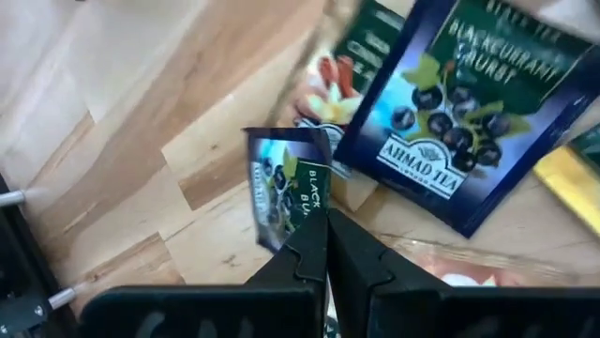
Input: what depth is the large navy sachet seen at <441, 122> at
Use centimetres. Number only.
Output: 11.3
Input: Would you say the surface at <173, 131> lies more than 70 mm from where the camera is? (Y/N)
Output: Y
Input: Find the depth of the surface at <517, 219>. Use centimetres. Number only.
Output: 11.4
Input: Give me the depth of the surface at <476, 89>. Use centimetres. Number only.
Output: 10.7
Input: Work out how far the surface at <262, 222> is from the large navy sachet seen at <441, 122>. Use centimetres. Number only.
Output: 9.7
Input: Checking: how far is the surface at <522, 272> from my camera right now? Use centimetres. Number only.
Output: 11.8
